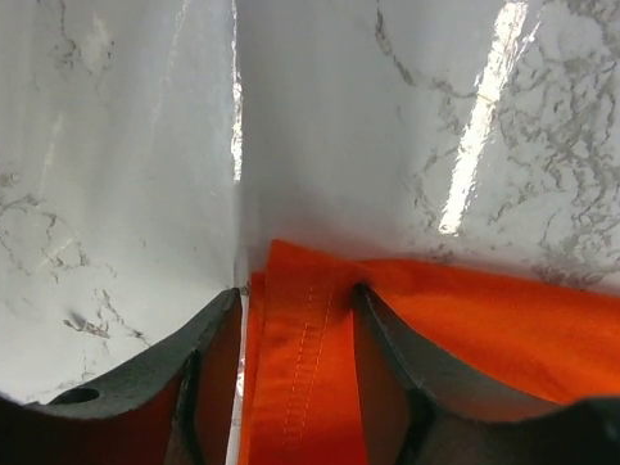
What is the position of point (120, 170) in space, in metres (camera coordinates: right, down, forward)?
(-0.051, -0.017, 0.133)

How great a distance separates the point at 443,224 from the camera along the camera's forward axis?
0.134m

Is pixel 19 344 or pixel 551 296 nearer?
pixel 551 296

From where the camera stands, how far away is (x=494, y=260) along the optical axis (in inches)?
5.51

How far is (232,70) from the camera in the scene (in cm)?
11.4

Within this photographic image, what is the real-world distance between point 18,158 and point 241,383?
0.098 m

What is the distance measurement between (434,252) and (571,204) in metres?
0.036

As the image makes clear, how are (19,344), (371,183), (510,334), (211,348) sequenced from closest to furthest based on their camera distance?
(211,348)
(371,183)
(510,334)
(19,344)

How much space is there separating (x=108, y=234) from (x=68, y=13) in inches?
2.43

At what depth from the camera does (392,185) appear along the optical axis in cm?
12.9

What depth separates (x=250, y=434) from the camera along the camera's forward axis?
176mm

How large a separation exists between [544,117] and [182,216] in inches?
3.74

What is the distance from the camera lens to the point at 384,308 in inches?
4.98

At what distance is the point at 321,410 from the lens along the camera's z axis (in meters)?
0.170

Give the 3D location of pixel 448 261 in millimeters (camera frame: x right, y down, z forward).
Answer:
(39, 8, 142)

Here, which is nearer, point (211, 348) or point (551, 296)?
point (211, 348)

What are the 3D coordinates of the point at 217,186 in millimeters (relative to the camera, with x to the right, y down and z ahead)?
(-25, -12, 134)

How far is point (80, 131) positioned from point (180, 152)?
26mm

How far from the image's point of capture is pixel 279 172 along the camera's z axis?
0.424 feet

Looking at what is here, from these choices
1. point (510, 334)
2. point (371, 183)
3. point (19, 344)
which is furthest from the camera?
point (19, 344)

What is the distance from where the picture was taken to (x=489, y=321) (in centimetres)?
14.9

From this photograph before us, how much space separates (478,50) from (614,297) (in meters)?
0.084

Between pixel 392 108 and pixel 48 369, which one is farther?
pixel 48 369
